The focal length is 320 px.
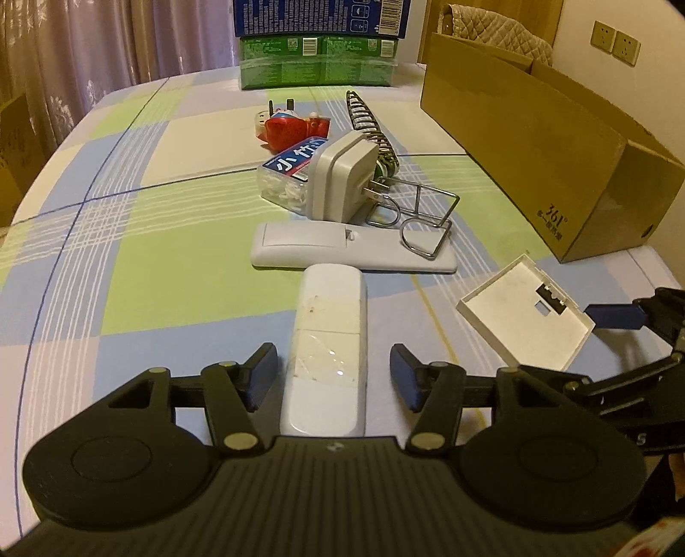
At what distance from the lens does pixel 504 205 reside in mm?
290

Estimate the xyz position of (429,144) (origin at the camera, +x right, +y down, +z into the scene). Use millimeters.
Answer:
(115, -157, 359)

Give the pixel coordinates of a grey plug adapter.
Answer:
[343,180]

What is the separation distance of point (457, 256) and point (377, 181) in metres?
0.096

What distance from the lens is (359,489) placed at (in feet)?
0.156

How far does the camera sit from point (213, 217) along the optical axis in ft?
0.816

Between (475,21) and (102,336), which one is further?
(475,21)

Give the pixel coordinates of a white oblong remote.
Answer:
(330, 339)

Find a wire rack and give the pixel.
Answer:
[422,214]

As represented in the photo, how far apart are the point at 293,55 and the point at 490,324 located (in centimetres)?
47.3

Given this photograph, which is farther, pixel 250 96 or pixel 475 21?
pixel 475 21

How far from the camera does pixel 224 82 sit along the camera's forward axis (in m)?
0.485

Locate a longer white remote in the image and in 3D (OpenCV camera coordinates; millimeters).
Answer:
[351, 251], at (11, -14, 212)

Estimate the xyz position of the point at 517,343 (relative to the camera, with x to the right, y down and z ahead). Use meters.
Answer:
(0.122, 0.048, 0.185)

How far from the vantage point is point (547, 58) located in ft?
2.056

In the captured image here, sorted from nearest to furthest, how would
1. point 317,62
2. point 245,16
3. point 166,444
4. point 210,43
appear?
point 166,444 < point 245,16 < point 317,62 < point 210,43

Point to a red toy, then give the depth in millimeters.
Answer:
(291, 127), 290 millimeters

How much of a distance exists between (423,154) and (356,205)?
0.156 metres

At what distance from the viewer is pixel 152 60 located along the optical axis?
980mm

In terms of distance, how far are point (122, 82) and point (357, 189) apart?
5.001 ft

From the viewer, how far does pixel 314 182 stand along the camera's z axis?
214 mm

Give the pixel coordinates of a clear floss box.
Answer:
(291, 172)

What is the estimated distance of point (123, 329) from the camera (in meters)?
0.174
